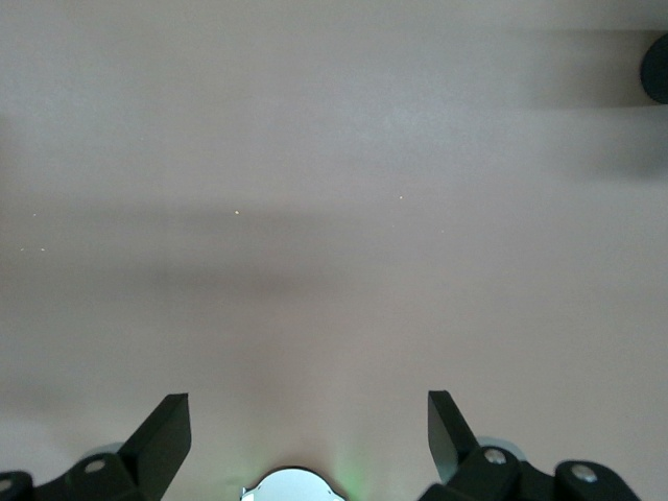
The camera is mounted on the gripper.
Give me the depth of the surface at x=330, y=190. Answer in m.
0.601
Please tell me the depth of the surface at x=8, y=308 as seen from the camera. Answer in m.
0.653
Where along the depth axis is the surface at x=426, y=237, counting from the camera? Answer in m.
0.615
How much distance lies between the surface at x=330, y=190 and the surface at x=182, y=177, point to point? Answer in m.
0.222
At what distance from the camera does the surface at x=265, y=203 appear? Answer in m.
0.607
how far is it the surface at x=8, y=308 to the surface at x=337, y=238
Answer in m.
0.550
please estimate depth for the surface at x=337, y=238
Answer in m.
0.618
